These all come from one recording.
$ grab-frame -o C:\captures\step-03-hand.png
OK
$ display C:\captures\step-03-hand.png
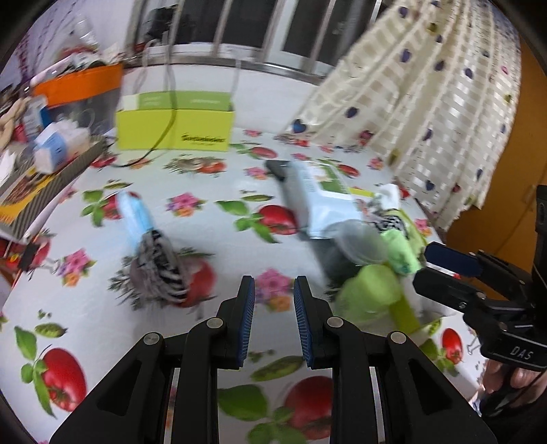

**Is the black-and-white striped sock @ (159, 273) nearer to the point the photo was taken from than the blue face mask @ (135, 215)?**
yes

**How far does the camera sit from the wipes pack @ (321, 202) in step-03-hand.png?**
27.0 cm

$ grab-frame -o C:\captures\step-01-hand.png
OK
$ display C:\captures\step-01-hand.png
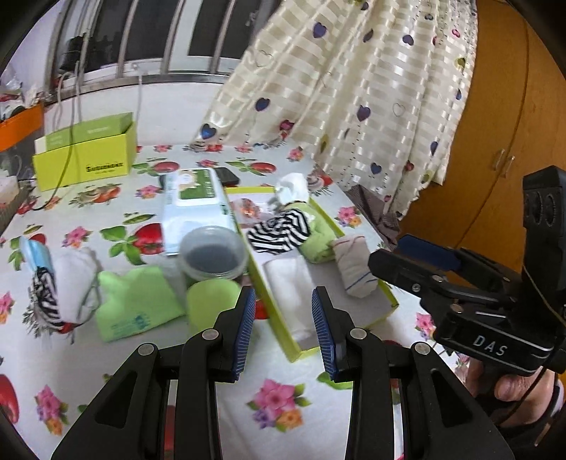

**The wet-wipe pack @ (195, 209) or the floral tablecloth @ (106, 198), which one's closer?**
the wet-wipe pack

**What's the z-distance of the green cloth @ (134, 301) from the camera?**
18.6 cm

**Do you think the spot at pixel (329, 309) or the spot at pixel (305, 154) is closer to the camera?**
the spot at pixel (329, 309)

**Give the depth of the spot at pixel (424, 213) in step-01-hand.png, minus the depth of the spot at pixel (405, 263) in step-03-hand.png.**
60.6 cm

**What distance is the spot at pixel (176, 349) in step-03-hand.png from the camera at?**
6.6 cm

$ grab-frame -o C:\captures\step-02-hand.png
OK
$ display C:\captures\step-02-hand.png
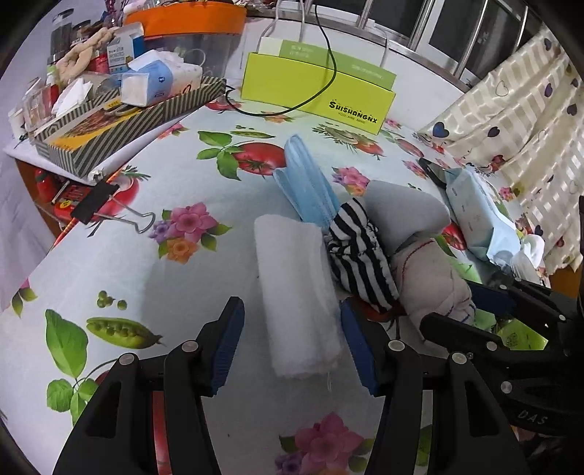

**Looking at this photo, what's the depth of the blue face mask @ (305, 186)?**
16.5 cm

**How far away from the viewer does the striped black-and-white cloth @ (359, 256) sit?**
13.8 cm

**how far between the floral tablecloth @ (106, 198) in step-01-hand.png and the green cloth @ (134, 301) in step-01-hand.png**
25.1 cm

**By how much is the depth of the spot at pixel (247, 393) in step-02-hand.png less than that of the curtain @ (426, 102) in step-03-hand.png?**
36.9 cm

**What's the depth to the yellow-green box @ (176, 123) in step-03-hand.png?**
37.0 cm

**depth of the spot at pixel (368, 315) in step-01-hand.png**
25.1 cm

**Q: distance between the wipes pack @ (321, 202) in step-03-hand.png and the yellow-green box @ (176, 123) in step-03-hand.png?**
34.1 cm

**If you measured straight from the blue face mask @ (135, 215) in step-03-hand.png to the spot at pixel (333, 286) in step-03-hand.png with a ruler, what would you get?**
25.0 cm

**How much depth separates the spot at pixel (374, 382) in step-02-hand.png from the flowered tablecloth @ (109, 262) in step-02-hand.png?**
5.6 cm

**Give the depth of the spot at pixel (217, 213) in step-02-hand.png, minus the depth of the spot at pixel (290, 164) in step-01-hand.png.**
-39.1 cm

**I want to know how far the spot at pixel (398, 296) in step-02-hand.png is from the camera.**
13.2 cm

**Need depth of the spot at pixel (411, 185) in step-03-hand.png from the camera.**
76.7 cm

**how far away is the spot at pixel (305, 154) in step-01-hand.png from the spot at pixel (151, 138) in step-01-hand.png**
44.8 cm

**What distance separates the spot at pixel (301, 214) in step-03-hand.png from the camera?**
28.8 cm

